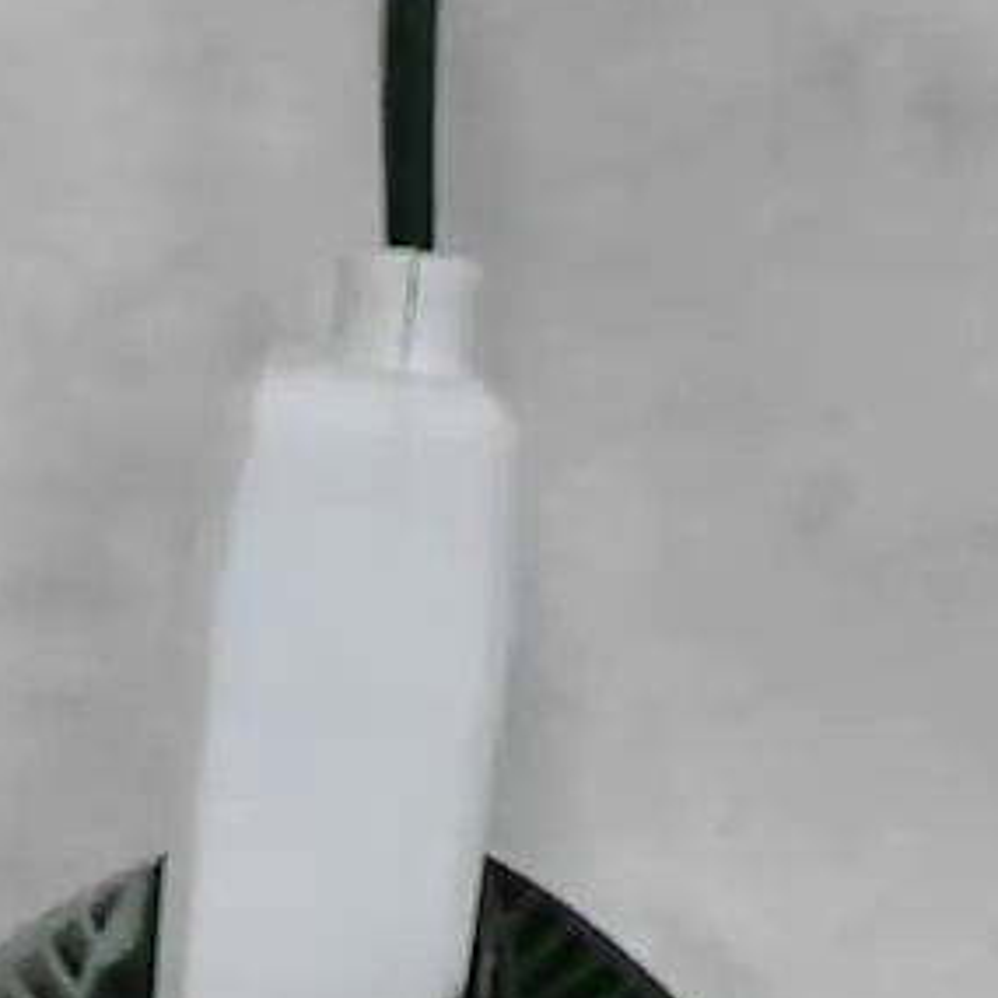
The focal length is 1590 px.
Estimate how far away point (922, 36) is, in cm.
12.0
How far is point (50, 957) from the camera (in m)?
0.11
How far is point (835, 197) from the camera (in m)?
0.12
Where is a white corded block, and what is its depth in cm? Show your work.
Location: (355, 632)
Opposite edges: (209, 652), (507, 696)
Apparent size = √((507 − 209)² + (696 − 652)²) = 301 px
True size ≈ 2.0 cm
Distance from the camera = focal length × true size ÷ apparent size = 1590 × 2.0 ÷ 301 = 10.6 cm
